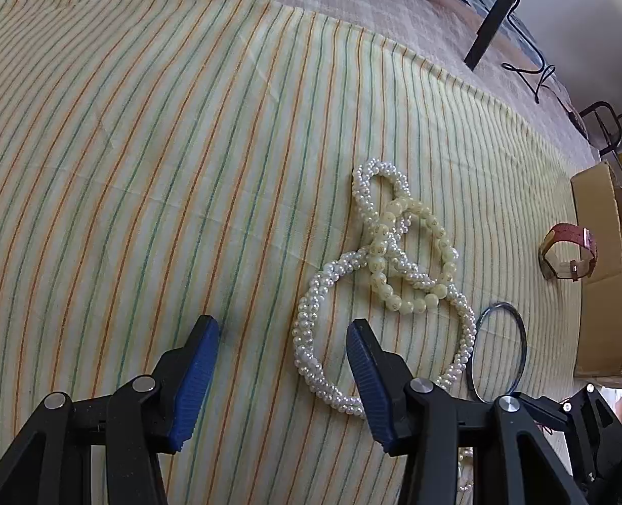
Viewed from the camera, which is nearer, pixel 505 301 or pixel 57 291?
pixel 57 291

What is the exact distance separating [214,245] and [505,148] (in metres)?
0.26

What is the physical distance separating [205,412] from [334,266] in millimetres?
82

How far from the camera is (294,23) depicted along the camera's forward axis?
171 mm

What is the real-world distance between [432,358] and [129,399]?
0.14 meters

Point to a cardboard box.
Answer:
(603, 275)

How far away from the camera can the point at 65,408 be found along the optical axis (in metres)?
0.06

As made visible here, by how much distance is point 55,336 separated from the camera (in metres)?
0.09

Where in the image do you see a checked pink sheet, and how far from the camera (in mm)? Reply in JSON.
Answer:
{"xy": [430, 11], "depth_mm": 274}

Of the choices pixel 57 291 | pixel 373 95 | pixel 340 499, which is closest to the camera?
pixel 57 291

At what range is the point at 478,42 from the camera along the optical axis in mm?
251

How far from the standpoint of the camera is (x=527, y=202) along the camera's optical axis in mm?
227

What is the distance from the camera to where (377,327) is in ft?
0.47

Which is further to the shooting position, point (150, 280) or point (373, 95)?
point (373, 95)

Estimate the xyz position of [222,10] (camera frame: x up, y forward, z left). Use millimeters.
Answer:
(156, 151, 53)

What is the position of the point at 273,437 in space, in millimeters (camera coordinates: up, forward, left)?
(-78, 114, 14)

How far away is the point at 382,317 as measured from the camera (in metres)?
0.14

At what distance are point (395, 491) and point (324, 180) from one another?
0.17 m

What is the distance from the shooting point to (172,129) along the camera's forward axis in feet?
0.41
